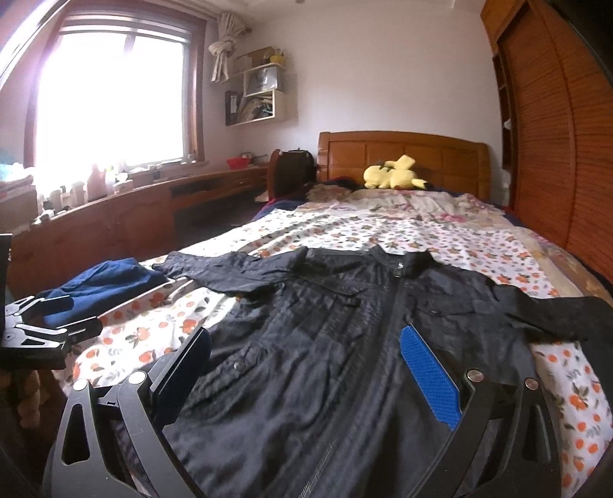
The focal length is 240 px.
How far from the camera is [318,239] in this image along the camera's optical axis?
30.98 inches

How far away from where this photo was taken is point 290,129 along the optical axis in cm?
200.4

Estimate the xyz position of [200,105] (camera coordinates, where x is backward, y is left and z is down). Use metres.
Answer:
(-1.590, 0.932, -1.362)

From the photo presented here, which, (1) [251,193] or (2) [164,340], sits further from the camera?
(1) [251,193]

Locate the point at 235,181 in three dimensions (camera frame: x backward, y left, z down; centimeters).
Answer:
(-169.0, 54.2, -60.8)

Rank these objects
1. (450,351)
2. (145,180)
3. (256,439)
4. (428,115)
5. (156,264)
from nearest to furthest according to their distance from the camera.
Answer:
(256,439)
(450,351)
(156,264)
(145,180)
(428,115)

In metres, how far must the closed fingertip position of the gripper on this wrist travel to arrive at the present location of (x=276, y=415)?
0.158

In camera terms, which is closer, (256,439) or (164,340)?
(256,439)

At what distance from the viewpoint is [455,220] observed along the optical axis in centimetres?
101.4

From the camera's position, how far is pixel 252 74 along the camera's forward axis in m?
1.706

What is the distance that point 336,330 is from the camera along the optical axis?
0.364 meters

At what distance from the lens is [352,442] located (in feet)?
0.575

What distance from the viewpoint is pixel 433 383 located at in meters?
0.074

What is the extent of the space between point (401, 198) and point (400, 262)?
102.9 centimetres

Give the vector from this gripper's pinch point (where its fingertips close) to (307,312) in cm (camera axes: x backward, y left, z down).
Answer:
(-27.8, -0.1, 5.4)

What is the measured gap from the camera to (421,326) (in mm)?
352

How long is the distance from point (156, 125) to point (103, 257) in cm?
124.2

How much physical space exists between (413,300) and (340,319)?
150 mm

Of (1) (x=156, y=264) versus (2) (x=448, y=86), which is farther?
(2) (x=448, y=86)

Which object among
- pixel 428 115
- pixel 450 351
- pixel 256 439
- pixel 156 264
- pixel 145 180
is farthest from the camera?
pixel 428 115

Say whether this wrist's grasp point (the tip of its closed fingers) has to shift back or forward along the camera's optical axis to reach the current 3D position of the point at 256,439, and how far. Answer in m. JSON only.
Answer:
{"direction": "forward", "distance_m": 0.049}

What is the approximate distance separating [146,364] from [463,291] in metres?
0.587

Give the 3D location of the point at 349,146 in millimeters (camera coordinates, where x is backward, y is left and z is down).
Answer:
(-1805, -367, -965)

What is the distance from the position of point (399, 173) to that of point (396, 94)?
781mm

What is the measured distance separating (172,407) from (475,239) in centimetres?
100.4

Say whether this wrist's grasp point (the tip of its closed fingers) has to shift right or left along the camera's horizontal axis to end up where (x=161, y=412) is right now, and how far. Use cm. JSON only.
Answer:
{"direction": "left", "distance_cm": 5.2}

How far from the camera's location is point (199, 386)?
24.5 centimetres
